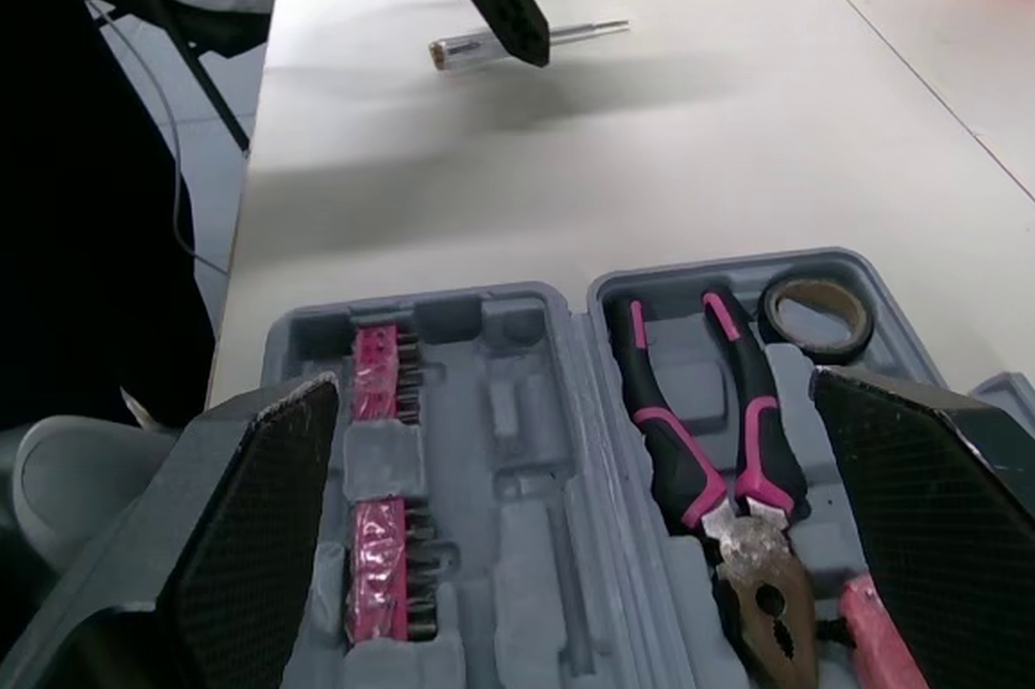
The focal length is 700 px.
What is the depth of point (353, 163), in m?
0.376
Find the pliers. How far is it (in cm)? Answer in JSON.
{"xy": [761, 587], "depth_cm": 20.9}
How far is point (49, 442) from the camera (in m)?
0.327
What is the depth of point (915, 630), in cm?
7.9
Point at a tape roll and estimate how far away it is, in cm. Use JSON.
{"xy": [819, 299], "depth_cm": 28.8}
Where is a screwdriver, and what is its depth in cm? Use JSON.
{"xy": [461, 51], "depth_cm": 42.9}
